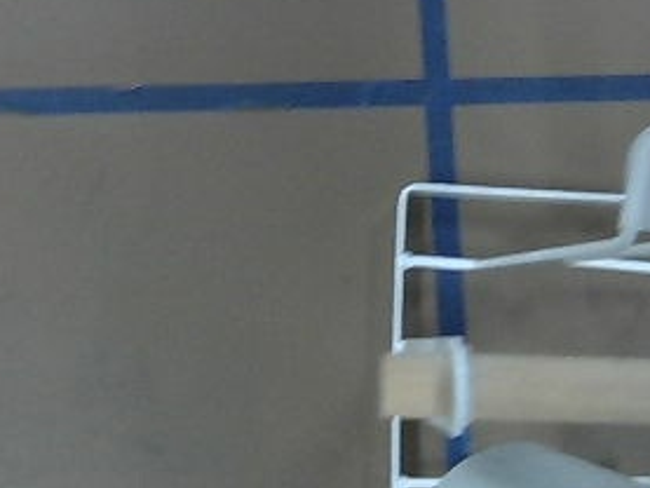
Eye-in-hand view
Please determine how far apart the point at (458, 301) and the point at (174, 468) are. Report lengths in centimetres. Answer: 11.6
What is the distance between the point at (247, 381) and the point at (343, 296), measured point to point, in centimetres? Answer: 4.5
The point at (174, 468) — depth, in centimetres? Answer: 38.4
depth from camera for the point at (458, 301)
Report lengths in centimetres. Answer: 38.7
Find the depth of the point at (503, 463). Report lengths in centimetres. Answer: 28.9
